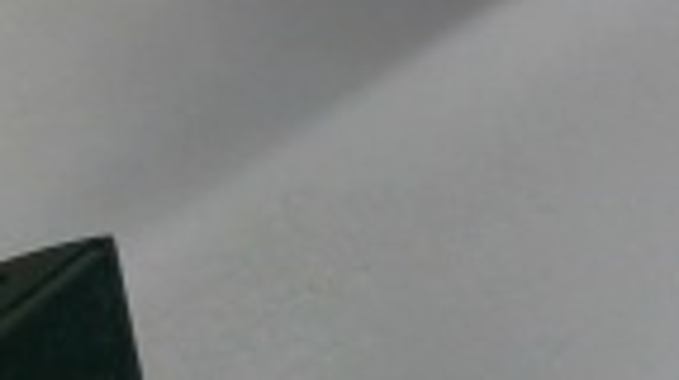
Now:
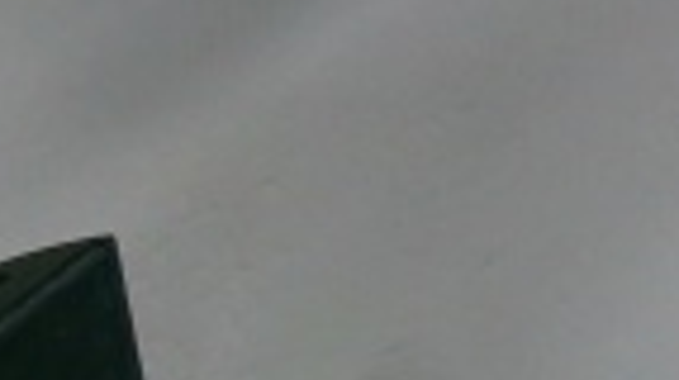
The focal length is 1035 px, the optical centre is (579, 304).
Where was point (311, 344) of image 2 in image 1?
out of view
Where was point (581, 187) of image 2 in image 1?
[645, 283]
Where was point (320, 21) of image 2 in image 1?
[410, 123]
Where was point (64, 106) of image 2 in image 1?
[176, 190]
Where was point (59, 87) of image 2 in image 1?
[172, 173]
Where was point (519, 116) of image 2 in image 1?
[589, 217]
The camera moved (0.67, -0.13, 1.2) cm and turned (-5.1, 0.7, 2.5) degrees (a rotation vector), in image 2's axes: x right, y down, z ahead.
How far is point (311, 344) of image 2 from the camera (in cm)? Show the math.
Match in image 1: out of view, so can't triangulate
Depth ≈ 12.2 cm
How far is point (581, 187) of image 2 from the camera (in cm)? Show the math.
Match in image 1: (645, 283)
Lens distortion: small
With the camera's turn undone = (645, 283) rotated by (5.1, -0.7, -2.5) degrees = (630, 188)
Parallax in x = 630 − 581 = 49 px
Pixels from centre = 630 − 579 = 51 px
Depth = (focal length × move right − pixels from centre × move ahead) ÷ parallax = (1035 × 0.67 − 51 × 1.2) ÷ 49 = (693.45 − 61.2) ÷ 49 = 632.25 ÷ 49 = 12.9 cm
